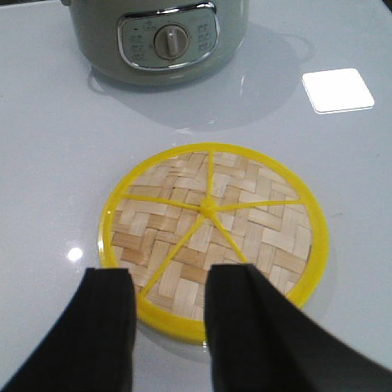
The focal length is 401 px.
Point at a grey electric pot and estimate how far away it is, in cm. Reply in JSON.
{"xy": [161, 36], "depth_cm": 46.6}
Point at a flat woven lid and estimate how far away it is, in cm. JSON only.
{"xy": [215, 234], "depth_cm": 37.2}
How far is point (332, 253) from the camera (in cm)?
38.7
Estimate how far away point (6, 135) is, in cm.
52.3
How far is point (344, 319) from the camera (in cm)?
34.8
